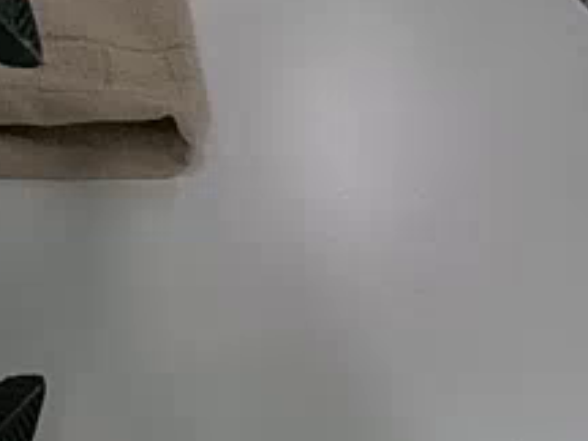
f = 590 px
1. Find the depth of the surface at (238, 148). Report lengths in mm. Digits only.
288
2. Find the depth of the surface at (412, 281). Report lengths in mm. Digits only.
274
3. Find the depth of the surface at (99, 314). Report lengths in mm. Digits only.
215
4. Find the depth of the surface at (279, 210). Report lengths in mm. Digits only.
272
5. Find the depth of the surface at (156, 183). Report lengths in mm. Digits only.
259
